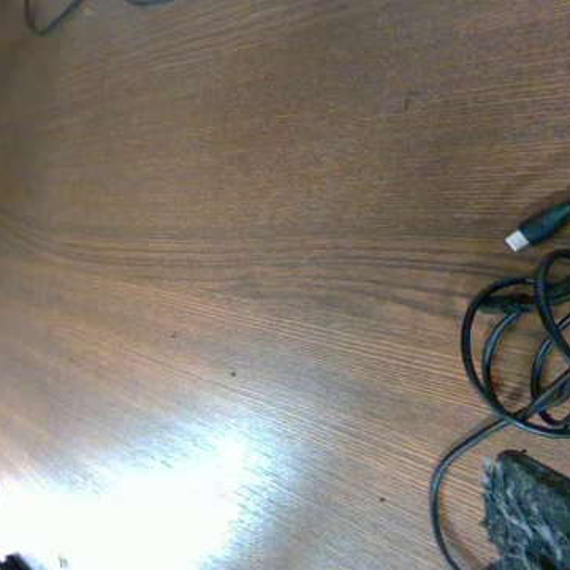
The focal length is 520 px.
How far do I need to slide sideways to line up with the silver-tipped plug at column 523, row 238, in inches? Roughly is fine. Leave out the unit. Positive means left.
-5

